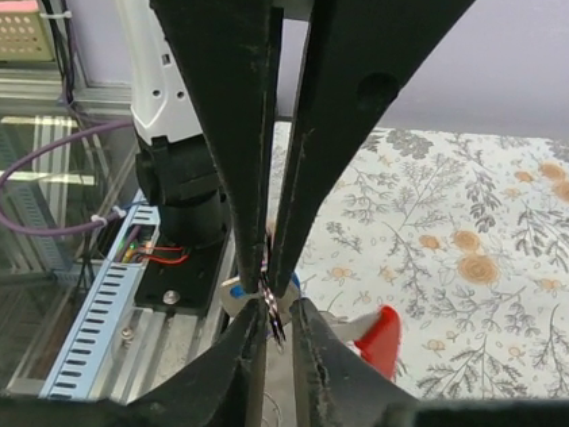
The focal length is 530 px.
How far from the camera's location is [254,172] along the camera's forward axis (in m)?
0.117

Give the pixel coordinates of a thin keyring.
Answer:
(269, 302)

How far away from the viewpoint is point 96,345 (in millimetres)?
457

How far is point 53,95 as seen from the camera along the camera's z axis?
2.576 ft

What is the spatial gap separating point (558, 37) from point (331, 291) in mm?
456

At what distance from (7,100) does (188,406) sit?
83.0 centimetres

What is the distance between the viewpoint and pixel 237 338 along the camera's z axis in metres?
0.109

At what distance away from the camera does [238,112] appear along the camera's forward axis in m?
0.104

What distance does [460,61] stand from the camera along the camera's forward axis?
71.1cm

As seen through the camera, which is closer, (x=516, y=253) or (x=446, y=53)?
(x=516, y=253)

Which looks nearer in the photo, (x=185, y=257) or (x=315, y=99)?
(x=315, y=99)

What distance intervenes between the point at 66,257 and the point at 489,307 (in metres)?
0.419

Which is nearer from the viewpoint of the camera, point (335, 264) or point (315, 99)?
point (315, 99)

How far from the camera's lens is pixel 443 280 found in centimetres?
51.2

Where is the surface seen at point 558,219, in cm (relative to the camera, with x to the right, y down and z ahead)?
(29.9, 0.7, 57.5)

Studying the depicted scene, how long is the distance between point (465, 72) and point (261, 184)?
2.210 ft

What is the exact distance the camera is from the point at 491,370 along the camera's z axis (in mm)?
436

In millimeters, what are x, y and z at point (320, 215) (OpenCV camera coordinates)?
(40, 3, 583)
